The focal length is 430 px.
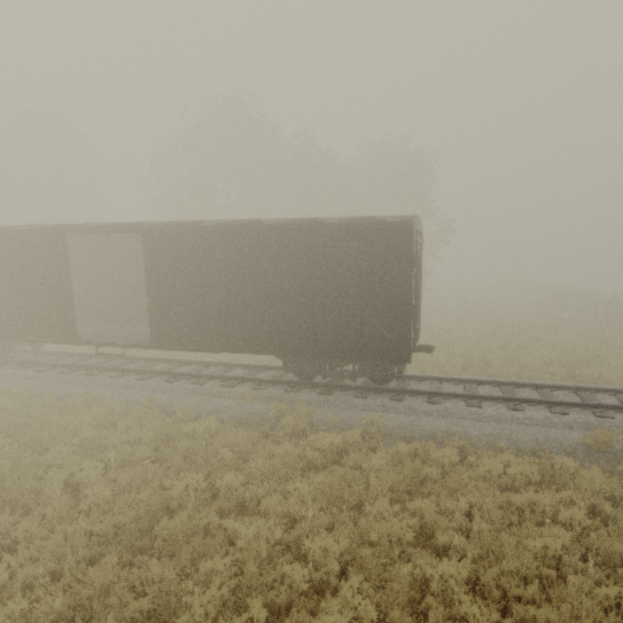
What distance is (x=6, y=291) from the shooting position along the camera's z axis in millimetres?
15122

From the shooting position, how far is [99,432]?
1056 centimetres

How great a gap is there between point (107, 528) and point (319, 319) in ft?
22.2

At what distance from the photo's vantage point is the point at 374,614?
4.66m

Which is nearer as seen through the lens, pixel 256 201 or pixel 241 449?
pixel 241 449

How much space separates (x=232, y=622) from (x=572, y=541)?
536cm

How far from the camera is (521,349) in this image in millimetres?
19712

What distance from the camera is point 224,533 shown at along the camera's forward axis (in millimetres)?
6708

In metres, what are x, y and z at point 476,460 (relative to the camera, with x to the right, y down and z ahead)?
(3.55, 3.19, 8.79)

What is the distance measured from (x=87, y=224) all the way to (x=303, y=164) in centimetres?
2151

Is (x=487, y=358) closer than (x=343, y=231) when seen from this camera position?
No

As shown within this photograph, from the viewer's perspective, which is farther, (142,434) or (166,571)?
(142,434)

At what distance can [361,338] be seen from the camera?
37.5 ft

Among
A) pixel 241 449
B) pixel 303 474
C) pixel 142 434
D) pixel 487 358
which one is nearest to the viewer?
pixel 303 474

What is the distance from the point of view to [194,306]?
12912 mm

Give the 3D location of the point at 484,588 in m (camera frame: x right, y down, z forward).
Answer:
(2.20, 3.53, 5.12)

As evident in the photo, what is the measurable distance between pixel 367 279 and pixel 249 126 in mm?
26266

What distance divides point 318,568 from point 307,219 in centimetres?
908

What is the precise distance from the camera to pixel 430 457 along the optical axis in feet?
28.5

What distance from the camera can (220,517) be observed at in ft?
23.6

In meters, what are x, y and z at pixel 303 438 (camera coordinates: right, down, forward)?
(-0.16, 3.01, 9.99)

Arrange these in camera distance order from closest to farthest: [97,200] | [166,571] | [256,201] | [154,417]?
[166,571] → [154,417] → [256,201] → [97,200]
